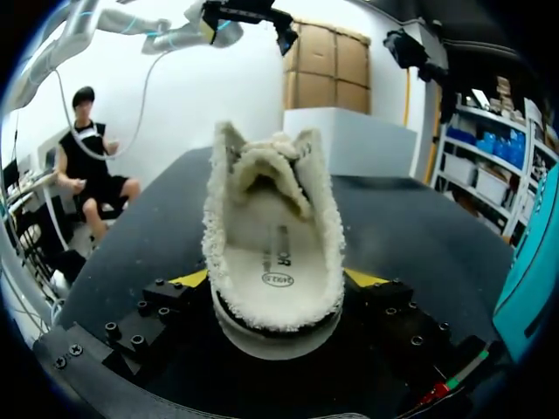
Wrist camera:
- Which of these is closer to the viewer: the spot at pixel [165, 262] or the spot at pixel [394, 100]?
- The spot at pixel [165, 262], by the look of it.
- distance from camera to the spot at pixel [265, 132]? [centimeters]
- It's about 146 cm away.
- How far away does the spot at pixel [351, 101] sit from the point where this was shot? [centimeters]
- That's 134 cm.
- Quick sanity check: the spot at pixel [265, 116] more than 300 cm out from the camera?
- No
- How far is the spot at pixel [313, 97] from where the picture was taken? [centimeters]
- The camera is 126 cm from the spot at pixel [313, 97].
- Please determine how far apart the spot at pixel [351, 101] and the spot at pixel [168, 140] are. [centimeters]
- I'd say 162 cm.
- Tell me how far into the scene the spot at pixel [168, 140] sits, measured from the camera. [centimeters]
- 131 cm, roughly.
